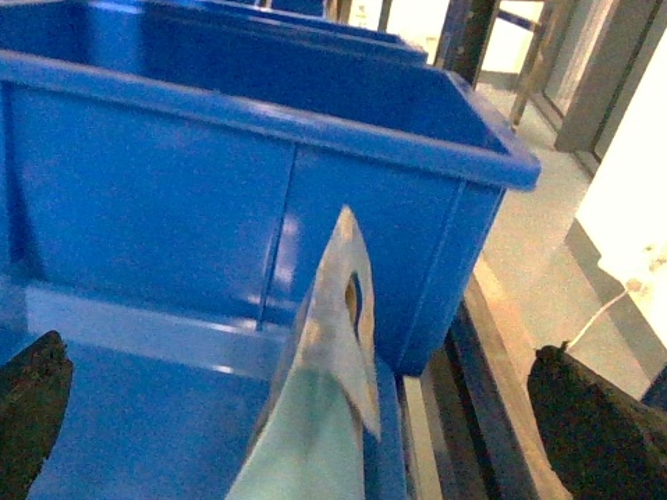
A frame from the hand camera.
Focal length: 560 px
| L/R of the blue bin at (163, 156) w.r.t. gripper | left |
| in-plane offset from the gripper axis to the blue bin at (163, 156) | left 2.6 in, down 2.4 in |
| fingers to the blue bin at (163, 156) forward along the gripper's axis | 9.1 in |
